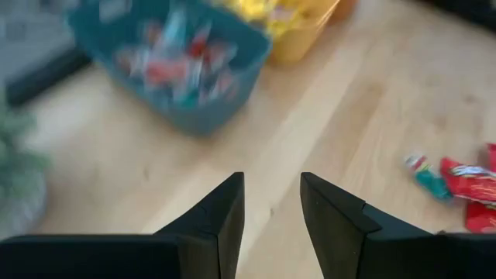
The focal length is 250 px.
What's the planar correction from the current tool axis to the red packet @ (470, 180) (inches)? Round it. It's 9 in to the right and 3 in down in the gripper's frame.
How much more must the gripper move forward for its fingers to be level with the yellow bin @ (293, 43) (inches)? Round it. Roughly 10 in.
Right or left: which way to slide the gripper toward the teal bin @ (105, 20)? The teal bin @ (105, 20)? left.
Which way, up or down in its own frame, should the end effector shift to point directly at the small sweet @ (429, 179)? Shift down.
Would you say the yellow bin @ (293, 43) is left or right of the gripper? The answer is right.
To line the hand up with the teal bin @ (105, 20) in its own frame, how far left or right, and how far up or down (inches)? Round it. The in-plane displacement from the gripper axis to the teal bin @ (105, 20) amounts to 7 in to the left and 4 in up.
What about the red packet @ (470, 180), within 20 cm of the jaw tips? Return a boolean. False
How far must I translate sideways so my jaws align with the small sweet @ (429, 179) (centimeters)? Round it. Best guess: 20 cm to the right.
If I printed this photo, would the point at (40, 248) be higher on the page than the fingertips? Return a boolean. False.
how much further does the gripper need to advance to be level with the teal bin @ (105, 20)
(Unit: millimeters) Estimated 239 mm.
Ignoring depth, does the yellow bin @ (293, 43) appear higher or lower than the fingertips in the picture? In the picture, the yellow bin @ (293, 43) appears higher than the fingertips.
